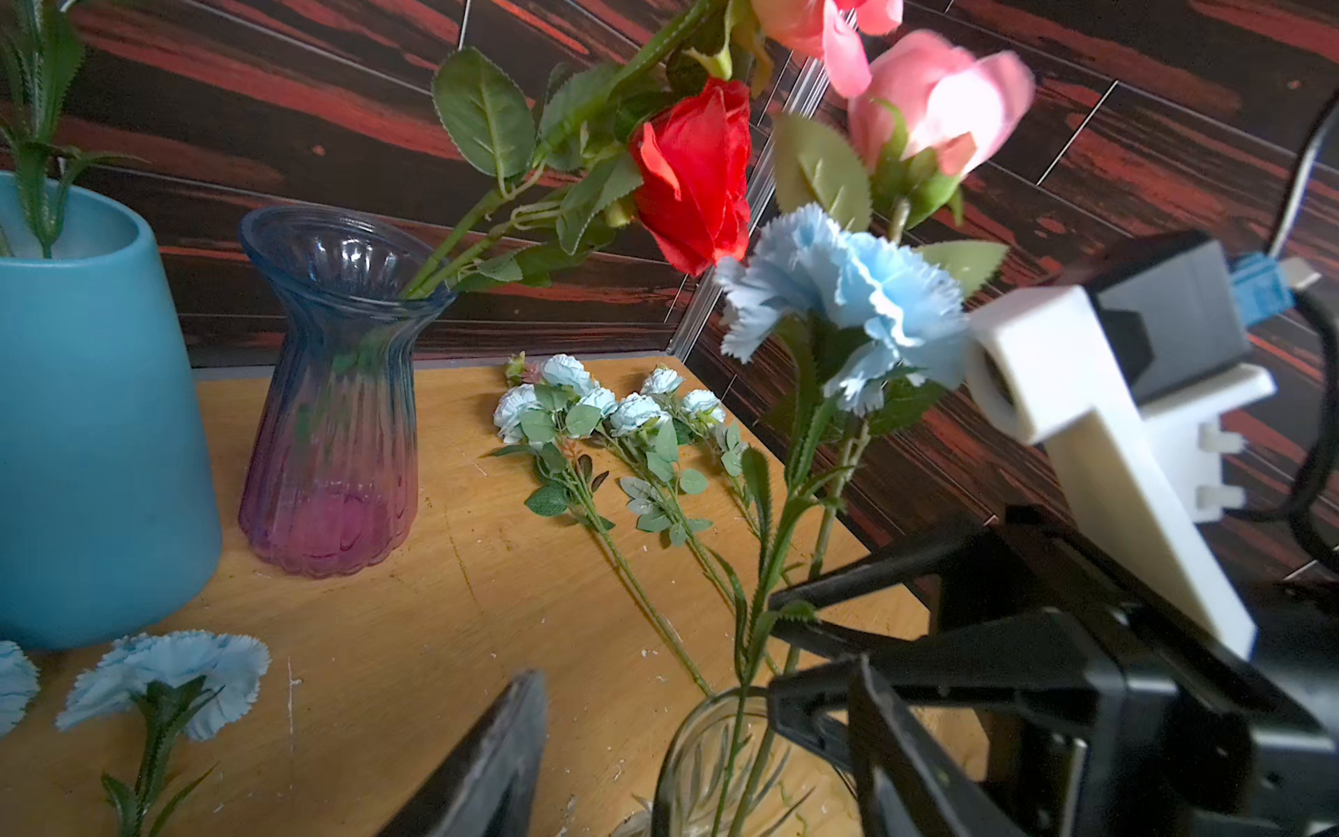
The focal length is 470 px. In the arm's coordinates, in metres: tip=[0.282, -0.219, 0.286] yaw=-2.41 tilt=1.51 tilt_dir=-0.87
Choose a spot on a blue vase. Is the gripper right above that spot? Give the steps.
Blue vase: at (150, 521)
Spot straight below the gripper: below the image
Error right in the image ≈ -0.213 m
Error up in the image ≈ 0.125 m
Image right, in the arm's axes = (cos(yaw), sin(yaw)) = (cos(-2.41), sin(-2.41)) = (-0.744, -0.668)
Image up, in the arm's axes = (-sin(yaw), cos(yaw)) = (0.668, -0.744)
Move = error right · image right + error up · image up = -0.213 · (-0.744, -0.668) + 0.125 · (0.668, -0.744) = (0.242, 0.049) m
Goal = tip + move = (0.282, -0.219) + (0.242, 0.049) = (0.524, -0.170) m
Distance to move = √(0.242² + 0.049²) = 0.247 m
Lined up (within 0.02 m)? 0.247 ≥ 0.02, so no
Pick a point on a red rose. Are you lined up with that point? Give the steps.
Red rose: at (694, 146)
Spot straight below the gripper: below the image
Error right in the image ≈ -0.034 m
Error up in the image ≈ 0.140 m
Image right, in the arm's axes = (cos(yaw), sin(yaw)) = (cos(-2.41), sin(-2.41)) = (-0.744, -0.668)
Image up, in the arm's axes = (-sin(yaw), cos(yaw)) = (0.668, -0.744)
Move = error right · image right + error up · image up = -0.034 · (-0.744, -0.668) + 0.140 · (0.668, -0.744) = (0.119, -0.081) m
Goal = tip + move = (0.282, -0.219) + (0.119, -0.081) = (0.401, -0.300) m
Distance to move = √(0.119² + (-0.081)²) = 0.144 m
Lined up (within 0.02 m)? 0.144 ≥ 0.02, so no
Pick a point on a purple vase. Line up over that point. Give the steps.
Purple vase: at (332, 478)
Spot straight below the gripper: below the image
Error right in the image ≈ -0.161 m
Error up in the image ≈ 0.180 m
Image right, in the arm's axes = (cos(yaw), sin(yaw)) = (cos(-2.41), sin(-2.41)) = (-0.744, -0.668)
Image up, in the arm's axes = (-sin(yaw), cos(yaw)) = (0.668, -0.744)
Move = error right · image right + error up · image up = -0.161 · (-0.744, -0.668) + 0.180 · (0.668, -0.744) = (0.240, -0.026) m
Goal = tip + move = (0.282, -0.219) + (0.240, -0.026) = (0.522, -0.245) m
Distance to move = √(0.240² + (-0.026)²) = 0.241 m
Lined up before the move (within 0.02 m)? 0.241 ≥ 0.02, so no
